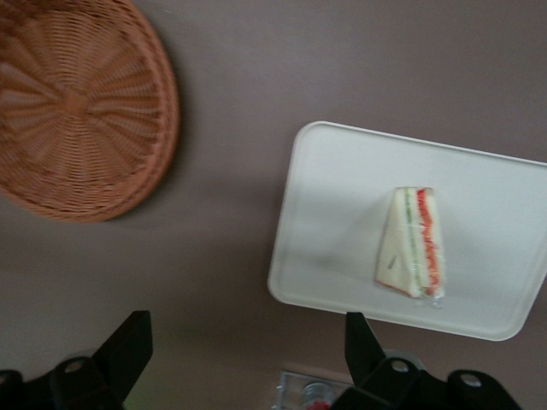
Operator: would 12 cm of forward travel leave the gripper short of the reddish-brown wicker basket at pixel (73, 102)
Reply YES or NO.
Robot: YES
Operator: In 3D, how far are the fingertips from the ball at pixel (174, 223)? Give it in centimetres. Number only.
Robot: not in the image
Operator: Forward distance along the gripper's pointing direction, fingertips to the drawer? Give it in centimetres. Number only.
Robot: not in this picture
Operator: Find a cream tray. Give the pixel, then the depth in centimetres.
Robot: (342, 213), 45.7 cm
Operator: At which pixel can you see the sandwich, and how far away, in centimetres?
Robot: (413, 243), 38.7 cm
